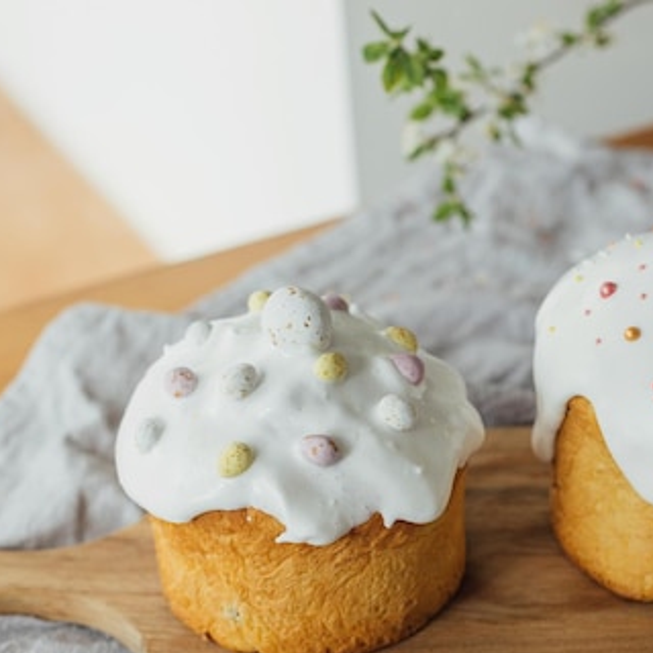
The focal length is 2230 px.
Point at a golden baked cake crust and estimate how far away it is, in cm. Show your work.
Location: (309, 582)
Edges: (162, 586), (460, 578)
Size in the image = √((460 - 162)² + (586 - 578)²) = 298 px
Physical size ≈ 9.5 cm
Distance from the camera = focal length · physical size / size in the image = 2230 · 9.5 / 298 = 71.1 cm
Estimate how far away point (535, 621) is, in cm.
73.4
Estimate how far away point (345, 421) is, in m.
0.691
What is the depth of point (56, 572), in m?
0.752
